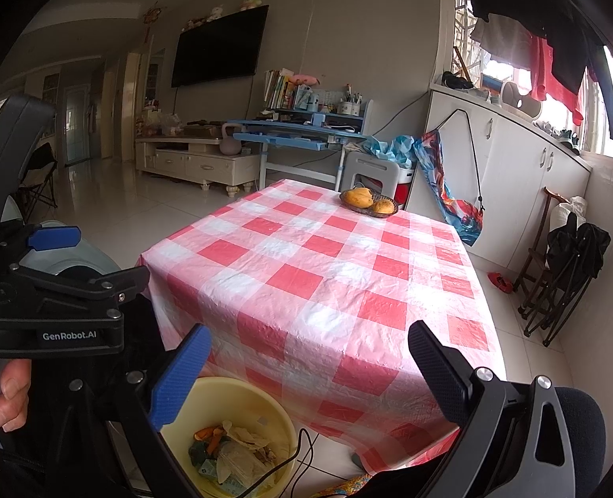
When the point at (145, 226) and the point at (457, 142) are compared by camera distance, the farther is the point at (145, 226).
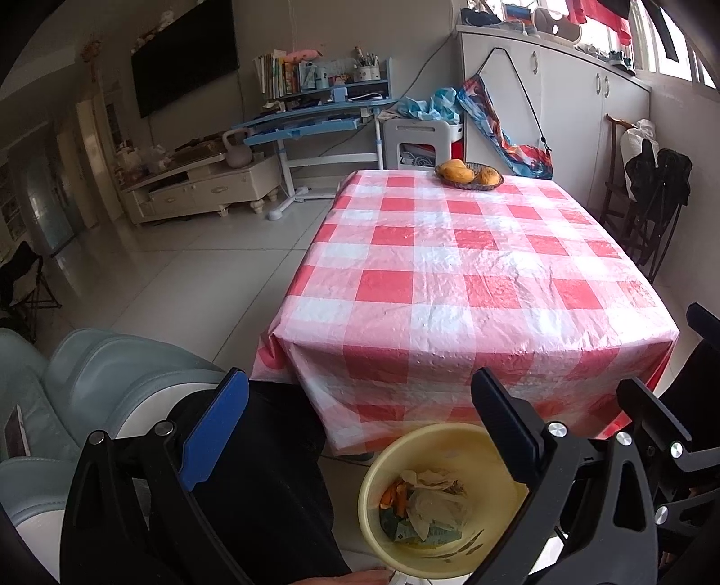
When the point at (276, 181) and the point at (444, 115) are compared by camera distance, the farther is the point at (276, 181).
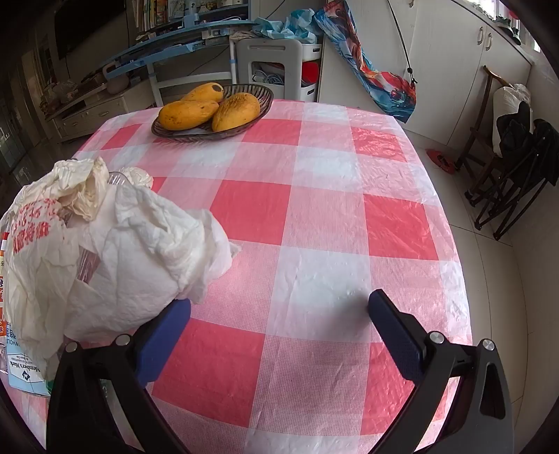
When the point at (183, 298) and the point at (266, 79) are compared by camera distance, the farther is the point at (266, 79).
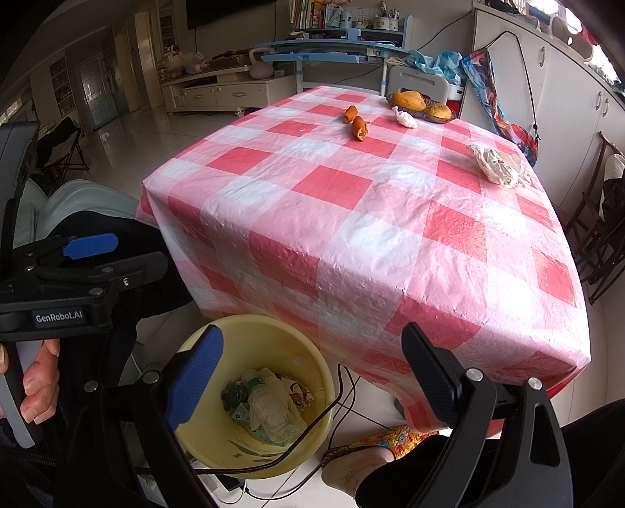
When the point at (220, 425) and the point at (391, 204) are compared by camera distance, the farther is the point at (220, 425).
